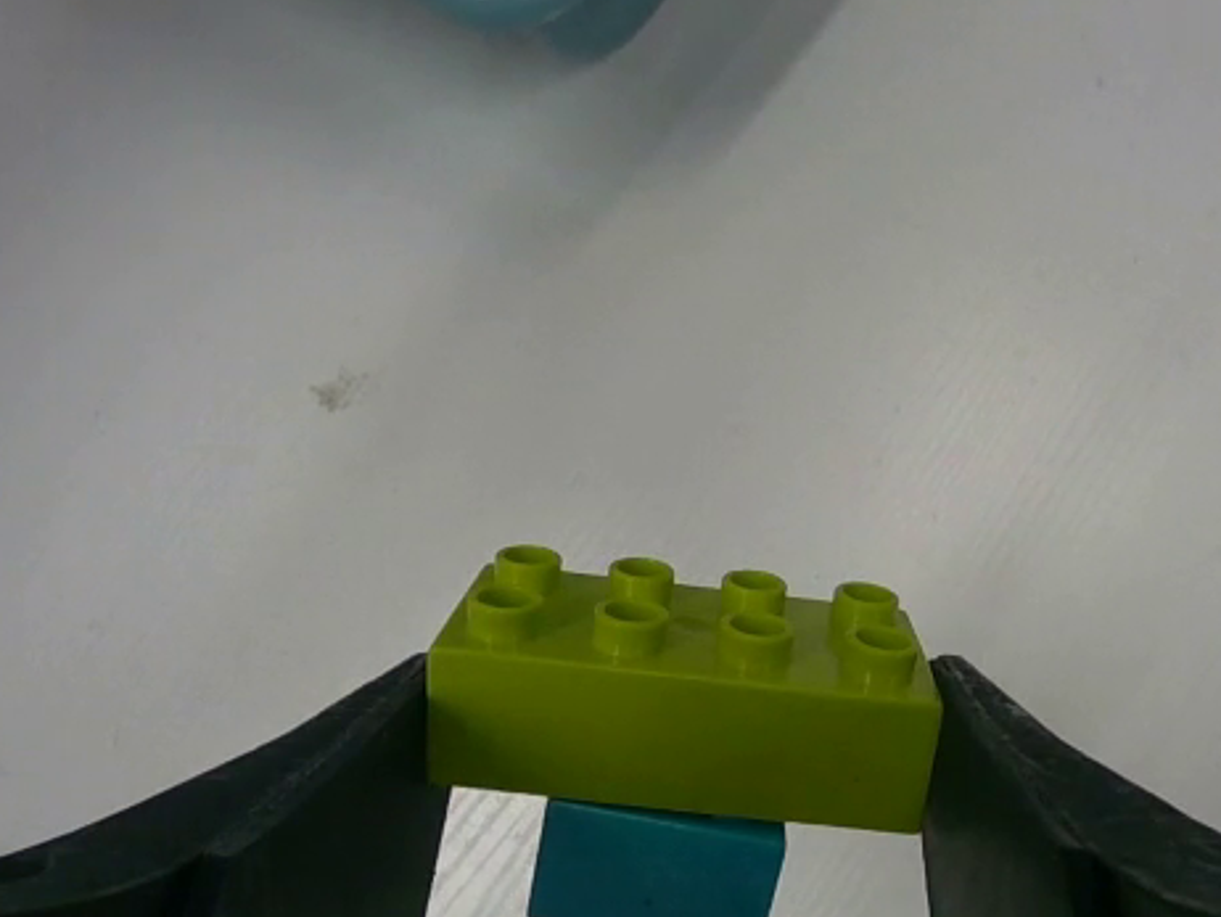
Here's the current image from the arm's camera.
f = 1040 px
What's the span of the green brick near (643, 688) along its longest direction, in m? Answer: About 0.062 m.
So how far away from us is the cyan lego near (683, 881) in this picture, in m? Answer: About 0.134 m.
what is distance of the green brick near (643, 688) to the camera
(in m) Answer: About 0.124 m.
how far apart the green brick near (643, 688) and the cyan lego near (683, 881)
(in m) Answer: About 0.028 m.
